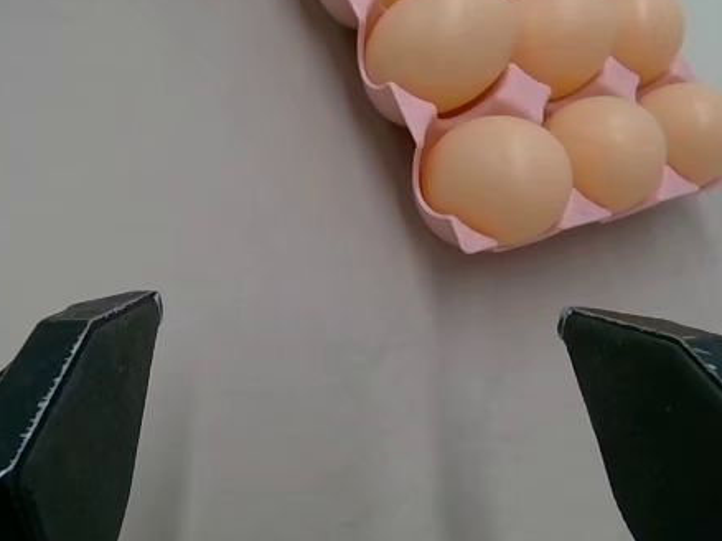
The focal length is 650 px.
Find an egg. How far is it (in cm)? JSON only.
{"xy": [496, 174], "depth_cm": 18.1}
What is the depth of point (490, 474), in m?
0.17
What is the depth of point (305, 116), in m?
0.22
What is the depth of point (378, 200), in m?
0.21
